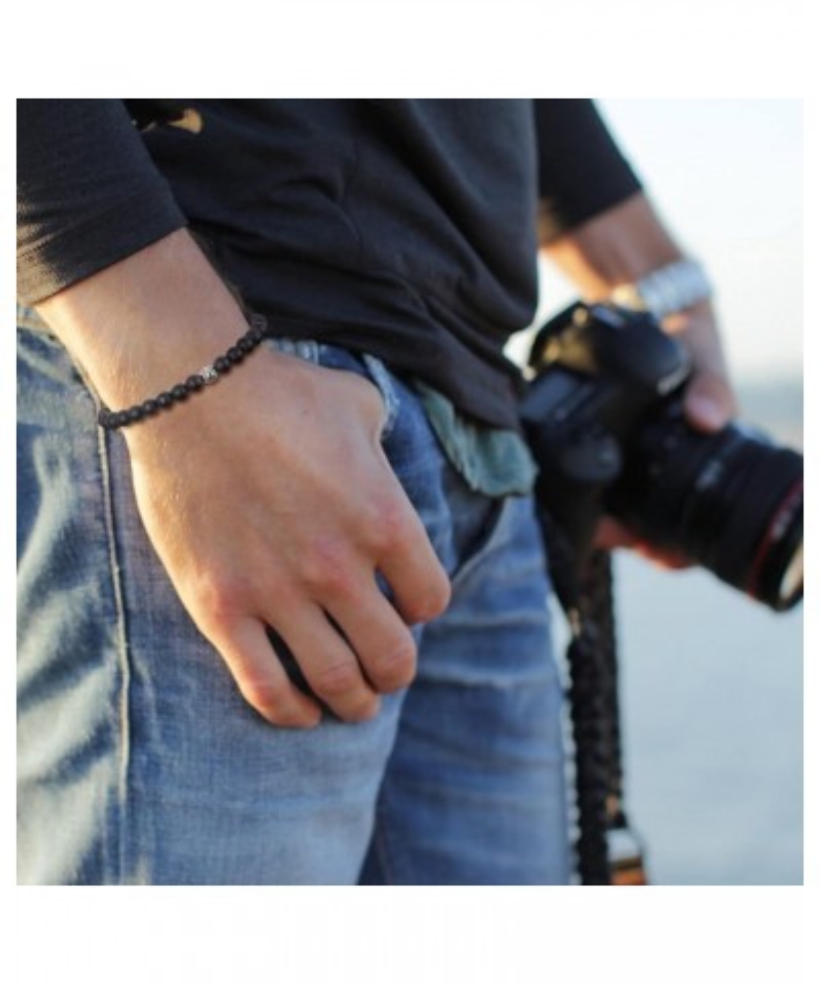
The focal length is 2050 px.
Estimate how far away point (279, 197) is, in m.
0.803
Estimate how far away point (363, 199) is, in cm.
83.0
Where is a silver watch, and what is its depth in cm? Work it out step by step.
Pixel: (665, 290)
Opposite edges: (611, 300), (708, 279)
Apparent size = sqrt((708 - 611)^2 + (300 - 279)^2) = 99 px
Actual size: about 5.6 cm
Distance from the camera = focal length * actual size / apparent size = 2050 * 5.6 / 99 = 116.0 cm
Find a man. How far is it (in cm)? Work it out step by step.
Pixel: (302, 482)
Opposite edges: (259, 882), (339, 101)
Apparent size = sqrt((339 - 259)^2 + (882 - 101)^2) = 785 px
Actual size: about 30.7 cm
Distance from the camera = focal length * actual size / apparent size = 2050 * 30.7 / 785 = 80.2 cm
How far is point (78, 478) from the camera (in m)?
0.786
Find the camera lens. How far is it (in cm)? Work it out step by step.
Pixel: (718, 503)
Opposite edges: (634, 437), (802, 568)
Apparent size = sqrt((802 - 634)^2 + (568 - 437)^2) = 213 px
Actual size: about 11.4 cm
Distance from the camera = focal length * actual size / apparent size = 2050 * 11.4 / 213 = 109.7 cm
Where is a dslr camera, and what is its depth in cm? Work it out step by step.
Pixel: (657, 456)
Opposite edges: (534, 345), (800, 587)
Apparent size = sqrt((800 - 534)^2 + (587 - 345)^2) = 360 px
Actual size: about 19.2 cm
Distance from the camera = focal length * actual size / apparent size = 2050 * 19.2 / 360 = 109.3 cm
